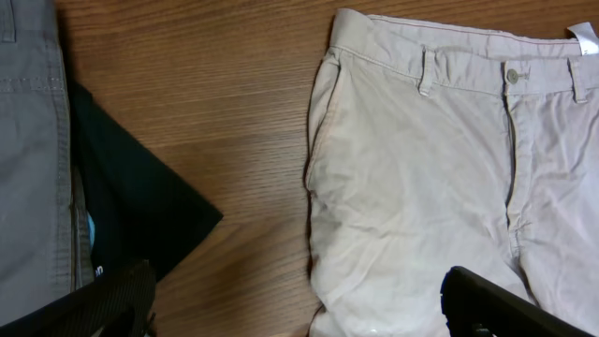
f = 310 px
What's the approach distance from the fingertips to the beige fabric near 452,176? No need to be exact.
239 mm
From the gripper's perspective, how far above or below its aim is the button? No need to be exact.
up by 15 mm
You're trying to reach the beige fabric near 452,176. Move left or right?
right
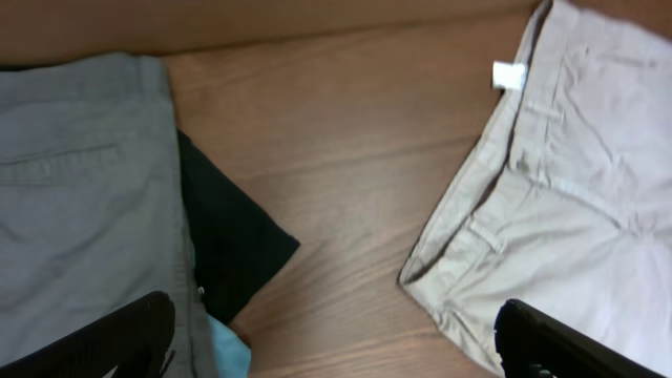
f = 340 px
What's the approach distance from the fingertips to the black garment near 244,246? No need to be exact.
244 mm
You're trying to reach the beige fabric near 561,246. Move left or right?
right
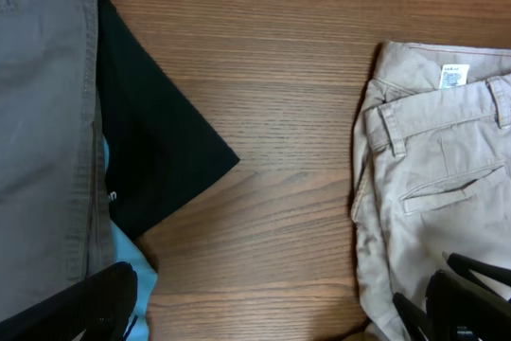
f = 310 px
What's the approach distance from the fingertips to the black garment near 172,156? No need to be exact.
200 mm
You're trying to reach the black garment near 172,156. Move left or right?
left
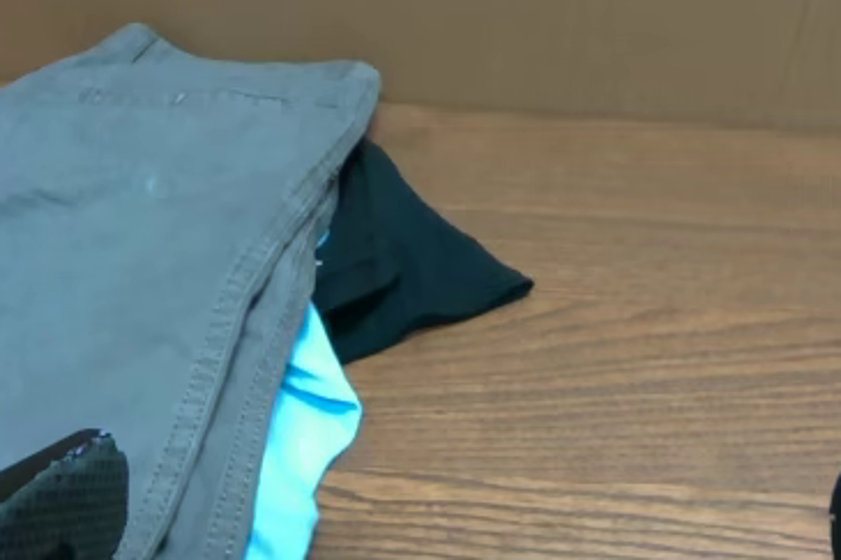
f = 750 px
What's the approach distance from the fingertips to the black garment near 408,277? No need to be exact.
272 mm
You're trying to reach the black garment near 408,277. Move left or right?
left
